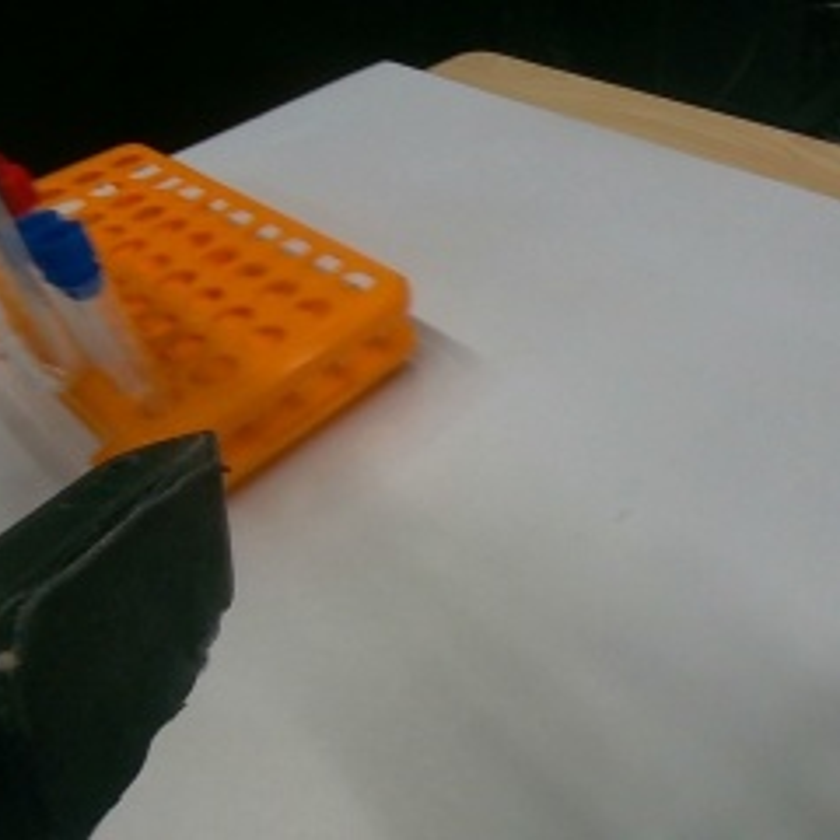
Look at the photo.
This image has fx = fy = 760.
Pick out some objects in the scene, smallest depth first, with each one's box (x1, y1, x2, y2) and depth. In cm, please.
- blue-capped test tube: [18, 210, 150, 399]; 21.8 cm
- orange test tube rack: [38, 147, 416, 486]; 30.1 cm

